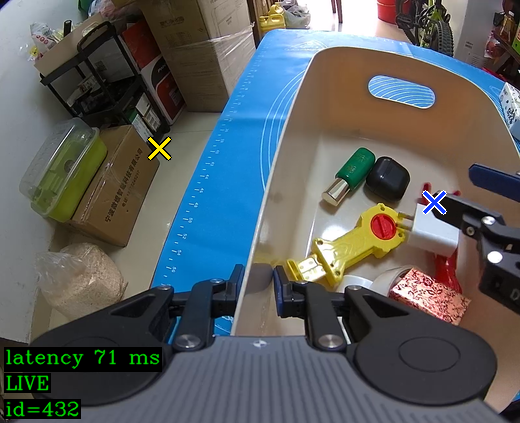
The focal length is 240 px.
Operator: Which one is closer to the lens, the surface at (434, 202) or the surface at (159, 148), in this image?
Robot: surface at (434, 202)
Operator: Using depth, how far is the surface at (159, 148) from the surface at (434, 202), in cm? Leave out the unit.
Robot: 106.7
